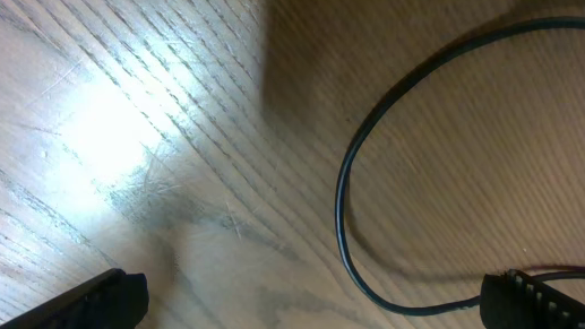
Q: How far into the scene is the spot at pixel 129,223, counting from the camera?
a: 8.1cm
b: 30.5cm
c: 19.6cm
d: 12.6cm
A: c
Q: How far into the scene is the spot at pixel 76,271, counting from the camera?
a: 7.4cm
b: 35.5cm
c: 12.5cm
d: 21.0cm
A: d
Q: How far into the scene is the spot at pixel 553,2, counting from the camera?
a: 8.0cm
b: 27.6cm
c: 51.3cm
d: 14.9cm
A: d
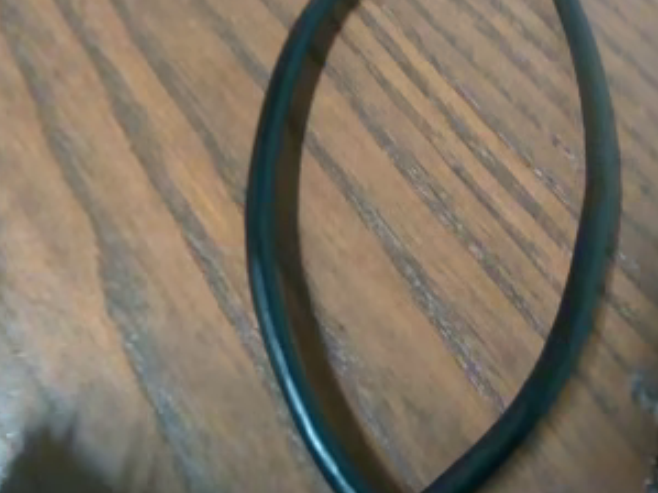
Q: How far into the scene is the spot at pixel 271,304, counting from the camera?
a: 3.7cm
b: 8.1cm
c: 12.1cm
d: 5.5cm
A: c
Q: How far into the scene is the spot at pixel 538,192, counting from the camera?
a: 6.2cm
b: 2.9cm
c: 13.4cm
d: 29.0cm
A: c
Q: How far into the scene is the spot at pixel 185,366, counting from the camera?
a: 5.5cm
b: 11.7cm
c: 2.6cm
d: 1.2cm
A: b
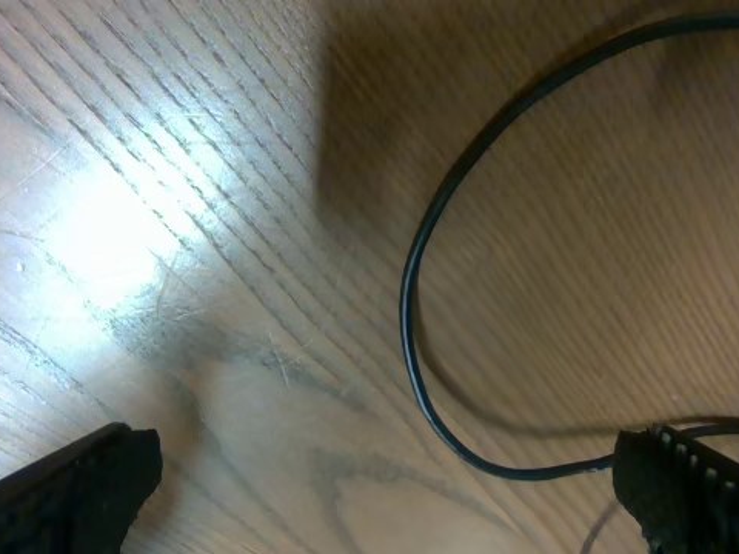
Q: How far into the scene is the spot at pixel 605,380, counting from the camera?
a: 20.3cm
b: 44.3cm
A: a
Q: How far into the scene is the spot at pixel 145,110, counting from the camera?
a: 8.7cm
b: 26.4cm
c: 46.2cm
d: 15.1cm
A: d
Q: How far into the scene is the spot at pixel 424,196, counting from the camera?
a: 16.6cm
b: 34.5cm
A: a
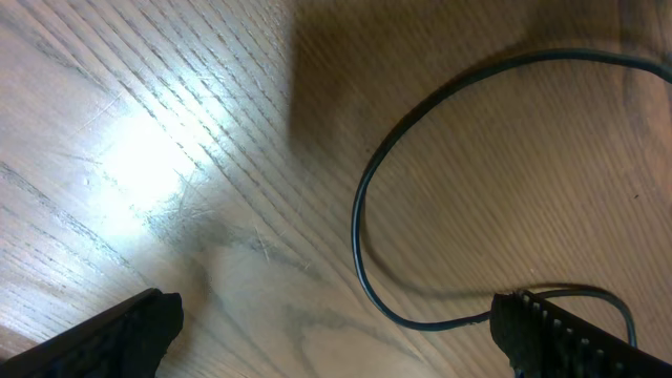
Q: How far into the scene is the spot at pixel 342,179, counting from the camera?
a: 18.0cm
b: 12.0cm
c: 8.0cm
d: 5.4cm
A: a
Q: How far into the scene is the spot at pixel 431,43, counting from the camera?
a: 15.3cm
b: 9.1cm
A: a
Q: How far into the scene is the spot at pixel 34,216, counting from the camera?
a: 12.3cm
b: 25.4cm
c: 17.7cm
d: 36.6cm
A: c
